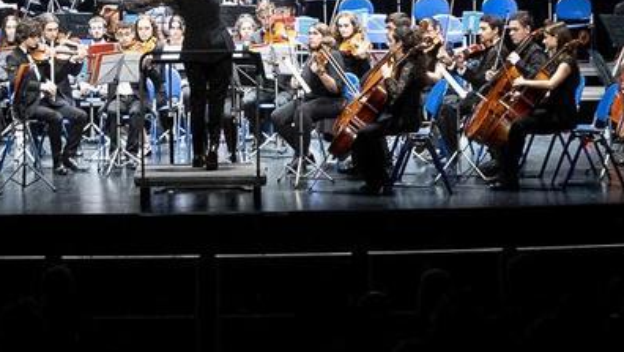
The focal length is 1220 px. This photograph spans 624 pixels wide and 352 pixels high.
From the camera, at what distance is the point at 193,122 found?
8.32 m

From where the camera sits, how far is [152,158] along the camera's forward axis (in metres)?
10.5

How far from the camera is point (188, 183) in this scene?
7313mm

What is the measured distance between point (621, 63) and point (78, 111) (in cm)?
447

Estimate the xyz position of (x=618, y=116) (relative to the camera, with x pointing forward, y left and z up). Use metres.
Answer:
(10.08, -2.49, 0.49)

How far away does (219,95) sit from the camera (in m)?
8.27

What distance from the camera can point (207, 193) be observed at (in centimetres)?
822

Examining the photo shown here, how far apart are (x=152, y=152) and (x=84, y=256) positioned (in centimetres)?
376

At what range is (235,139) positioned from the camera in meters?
9.14

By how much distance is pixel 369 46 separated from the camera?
9744mm

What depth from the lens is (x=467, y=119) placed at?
938 centimetres

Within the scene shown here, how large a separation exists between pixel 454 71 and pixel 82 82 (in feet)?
10.8

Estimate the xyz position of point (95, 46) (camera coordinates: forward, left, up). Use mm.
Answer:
(9599, 1722, 1026)

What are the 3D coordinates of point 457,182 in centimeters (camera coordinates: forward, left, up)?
(906, -107, -4)

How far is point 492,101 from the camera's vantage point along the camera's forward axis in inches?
338
